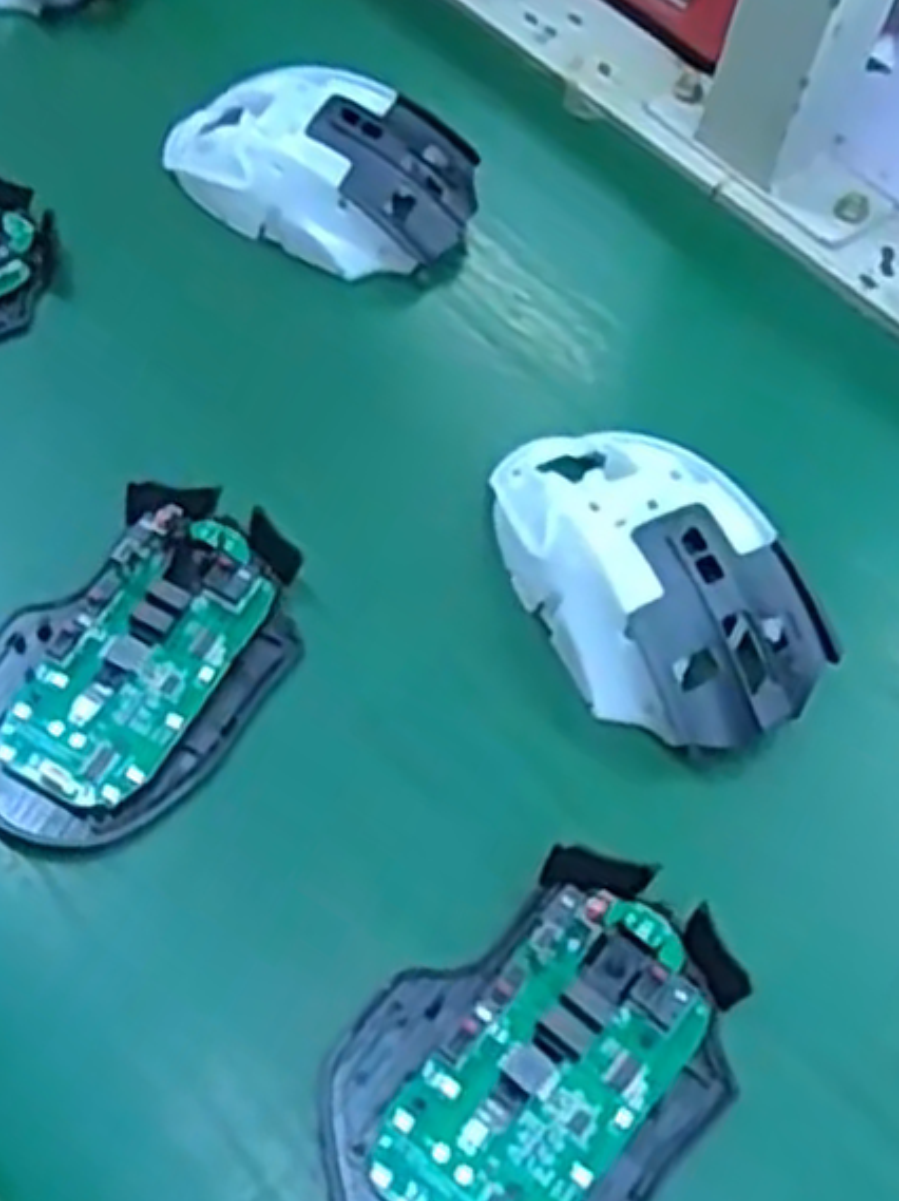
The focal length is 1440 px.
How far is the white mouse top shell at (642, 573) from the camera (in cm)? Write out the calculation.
Opposite edges: (544, 437), (745, 750)
Actual size: about 10.9 cm
Size in pixels = sqrt((745 - 544)^2 + (750 - 437)^2) = 372 px
Distance from the camera = focal length * actual size / size in pixels = 1440 * 10.9 / 372 = 42.2 cm
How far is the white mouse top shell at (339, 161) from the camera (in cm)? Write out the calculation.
Opposite edges: (177, 121), (464, 244)
Actual size: about 11.3 cm
Size in pixels = sqrt((464 - 177)^2 + (244 - 121)^2) = 312 px
Distance from the camera = focal length * actual size / size in pixels = 1440 * 11.3 / 312 = 52.2 cm
